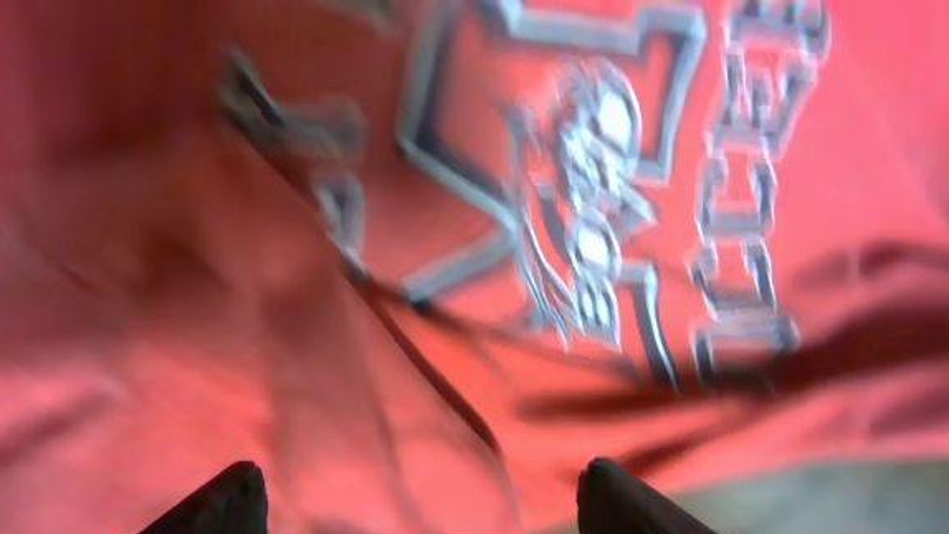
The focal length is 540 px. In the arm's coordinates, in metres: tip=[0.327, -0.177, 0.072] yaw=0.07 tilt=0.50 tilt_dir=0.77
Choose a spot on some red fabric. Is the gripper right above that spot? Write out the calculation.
Red fabric: at (149, 344)
Going straight down, the gripper lands at: (321, 371)
Offset right in the image ≈ -0.047 m
Offset up in the image ≈ 0.012 m
Image right, in the arm's axes = (cos(yaw), sin(yaw)) = (cos(0.07), sin(0.07)) = (0.998, 0.070)
Image up, in the arm's axes = (-sin(yaw), cos(yaw)) = (-0.070, 0.998)
Move = offset right × image right + offset up × image up = -0.047 × (0.998, 0.070) + 0.012 × (-0.070, 0.998) = (-0.048, 0.009) m
Target = tip + move = (0.327, -0.177) + (-0.048, 0.009) = (0.279, -0.168) m
Length of the move = √((-0.048)² + 0.009²) = 0.049 m
Lined up (within 0.02 m)? 0.049 ≥ 0.02, so no
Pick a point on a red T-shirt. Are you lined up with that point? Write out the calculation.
Red T-shirt: at (620, 181)
Going straight down, the gripper lands at: (321, 371)
Offset right in the image ≈ 0.112 m
Offset up in the image ≈ 0.063 m
Image right, in the arm's axes = (cos(yaw), sin(yaw)) = (cos(0.07), sin(0.07)) = (0.998, 0.070)
Image up, in the arm's axes = (-sin(yaw), cos(yaw)) = (-0.070, 0.998)
Move = offset right × image right + offset up × image up = 0.112 × (0.998, 0.070) + 0.063 × (-0.070, 0.998) = (0.107, 0.071) m
Target = tip + move = (0.327, -0.177) + (0.107, 0.071) = (0.434, -0.106) m
Length of the move = √(0.107² + 0.071²) = 0.128 m
Lined up (within 0.02 m)? 0.128 ≥ 0.02, so no
